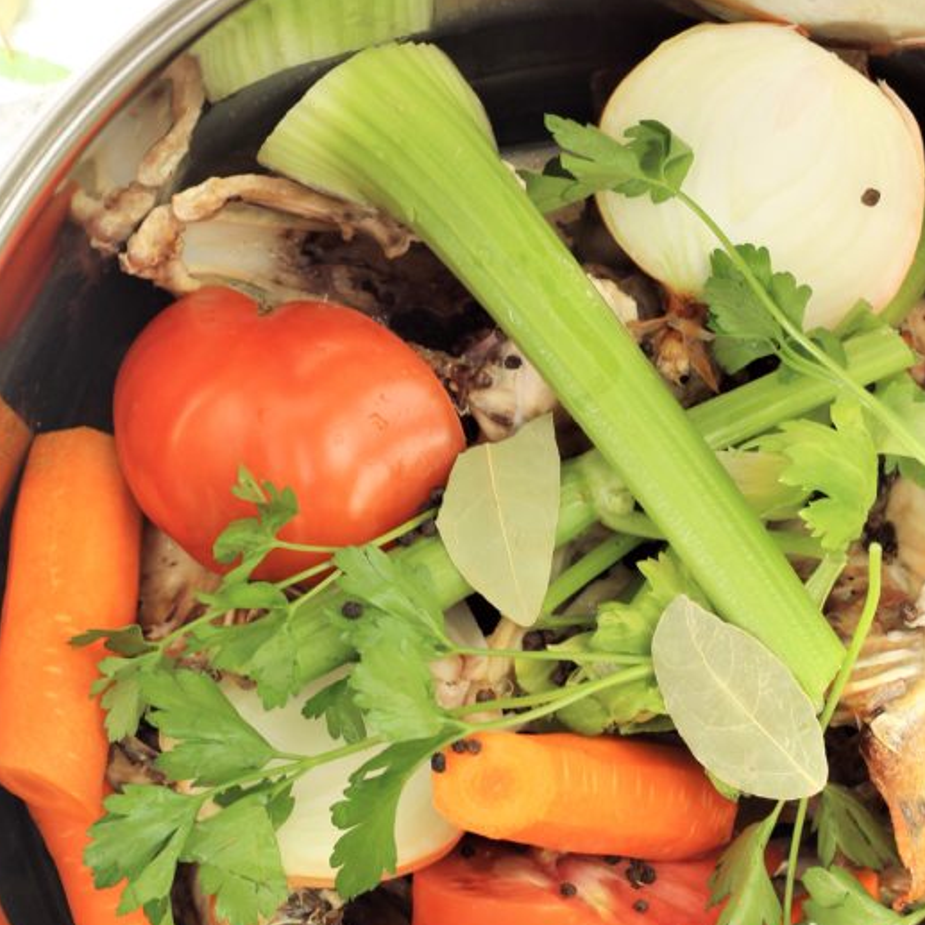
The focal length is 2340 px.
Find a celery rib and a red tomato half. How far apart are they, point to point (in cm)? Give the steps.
Celery rib: at (550, 321), depth ≈ 49.1 cm
Red tomato half: at (280, 423), depth ≈ 48.6 cm
Offset in the image plane ≈ 6.1 cm
Depth offset = 49.1 − 48.6 = 0.5 cm
Straight-line distance = √(offset in the image plane² + depth offset²) = √(6.1² + 0.5²) = 6.1 cm
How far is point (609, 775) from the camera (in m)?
0.493
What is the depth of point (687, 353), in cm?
50.8
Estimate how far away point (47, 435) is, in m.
0.507
